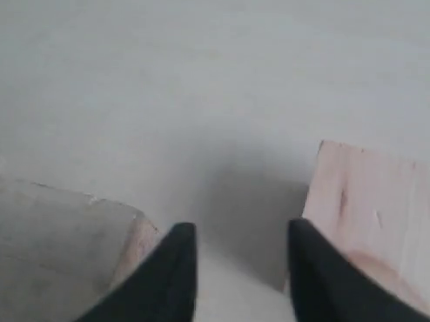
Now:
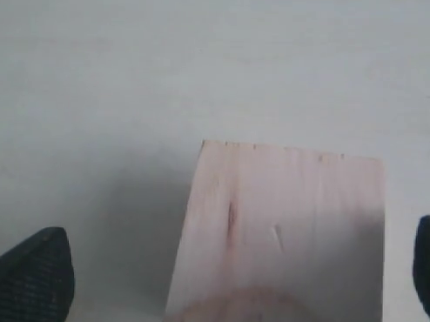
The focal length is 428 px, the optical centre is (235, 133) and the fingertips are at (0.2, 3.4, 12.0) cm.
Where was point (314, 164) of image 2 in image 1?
[409, 169]
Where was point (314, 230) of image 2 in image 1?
[407, 218]
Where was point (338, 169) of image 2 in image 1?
[427, 175]
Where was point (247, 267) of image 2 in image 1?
[354, 238]
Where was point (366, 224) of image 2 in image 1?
out of view
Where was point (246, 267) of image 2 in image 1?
[353, 237]
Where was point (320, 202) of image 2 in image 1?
[412, 198]
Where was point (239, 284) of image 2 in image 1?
[348, 248]
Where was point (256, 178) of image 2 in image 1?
[364, 173]
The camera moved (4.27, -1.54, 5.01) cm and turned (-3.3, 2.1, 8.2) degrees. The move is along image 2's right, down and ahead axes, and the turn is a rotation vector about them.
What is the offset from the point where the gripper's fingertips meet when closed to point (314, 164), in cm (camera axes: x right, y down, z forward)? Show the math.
Match in image 1: (409, 169)
Lens distortion: small
Corrected for the turn = (409, 169) rotated by (3.3, -2.1, -8.2) degrees = (392, 120)
Disparity in x = 392 - 314 = 78 px
Pixels from centre = 392 - 235 = 157 px
Depth = (focal length * move right - pixels from centre * move ahead) / disparity = (428 * 4.27 - 157 * 5.01) / 78 = (1827.56 - 786.57) / 78 = 1040.99 / 78 = 13.3 cm
Right of the camera = (x - centre x) * depth / focal length = (314 - 235) * 13.3 / 428 = 2.5 cm
Down from the camera = (y - centre y) * depth / focal length = (164 - 133) * 13.3 / 428 = 1.0 cm
From the fingertips = (right, down, depth) - fingertips = (2.5, 1.0, 13.3) - (0.2, 3.4, 12.0) = (2.3, -2.4, 1.3) cm
Between the fingers? no
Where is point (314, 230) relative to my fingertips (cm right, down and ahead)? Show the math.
Match in image 1: (407, 218)
Lens distortion: small
Corrected for the turn = (407, 218) rotated by (3.3, -2.1, -8.2) degrees = (396, 168)
Disparity in x = 396 - 314 = 82 px
Pixels from centre = 396 - 235 = 161 px
Depth = (focal length * move right - pixels from centre * move ahead) / disparity = (428 * 4.27 - 161 * 5.01) / 82 = (1827.56 - 806.61) / 82 = 1020.95 / 82 = 12.5 cm
Right of the camera = (x - centre x) * depth / focal length = (314 - 235) * 12.5 / 428 = 2.3 cm
Down from the camera = (y - centre y) * depth / focal length = (230 - 133) * 12.5 / 428 = 2.8 cm
From the fingertips = (right, down, depth) - fingertips = (2.3, 2.8, 12.5) - (0.2, 3.4, 12.0) = (2.1, -0.6, 0.5) cm
Between the fingers? maybe
